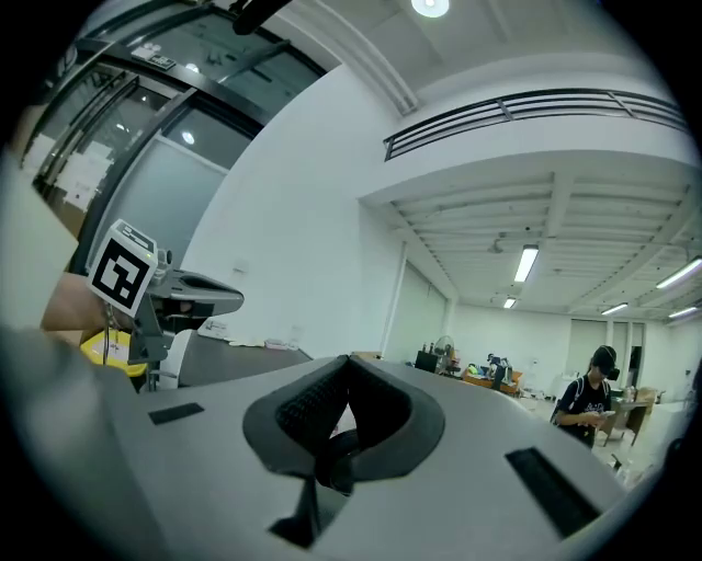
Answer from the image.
Which is the more distant of the spot at pixel [241, 139] and the spot at pixel [382, 315]? Reply in plain English.
Answer:
The spot at pixel [382, 315], by depth.
How far do you reckon the spot at pixel [381, 148] is from the spot at pixel [351, 343]? Roughly is fine. Reply in plain English.
Answer:
Best guess: 9 ft.
How far is the spot at pixel [381, 148] from me, looking through this camera? Roughly is fine. Reply in plain English.
Answer:
I'd estimate 7 ft.
Checking: how far is the spot at pixel [436, 195] from my camera right now? Roughly is fine. Reply in plain English.
Answer:
I'd say 6 ft.
